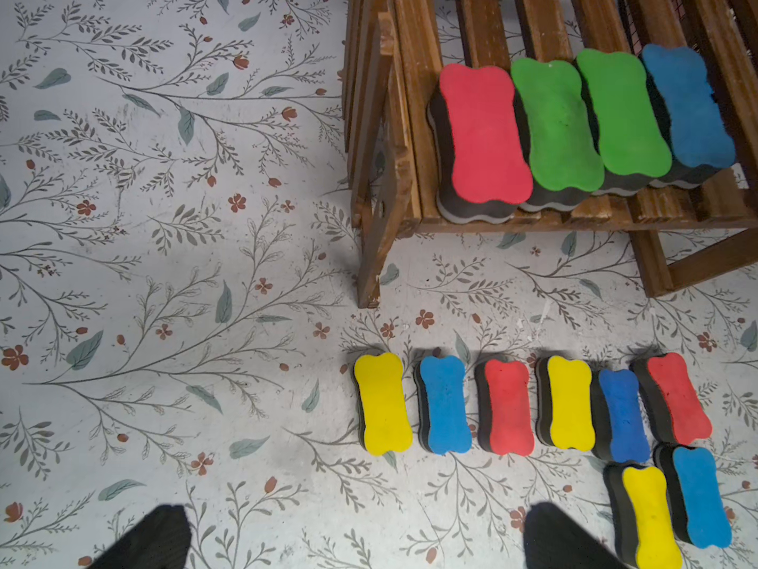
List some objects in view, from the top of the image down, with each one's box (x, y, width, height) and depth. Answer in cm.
- blue sponge eraser: [641, 44, 95, 124]; 17.4 cm
- green sponge eraser: [576, 48, 96, 148]; 16.9 cm
- yellow sponge eraser: [354, 353, 59, 103]; 27.4 cm
- blue sponge eraser: [416, 356, 56, 99]; 28.0 cm
- black plastic part: [629, 359, 49, 85]; 30.3 cm
- blue sponge eraser: [592, 370, 59, 94]; 29.0 cm
- blue sponge eraser: [657, 446, 75, 103]; 28.5 cm

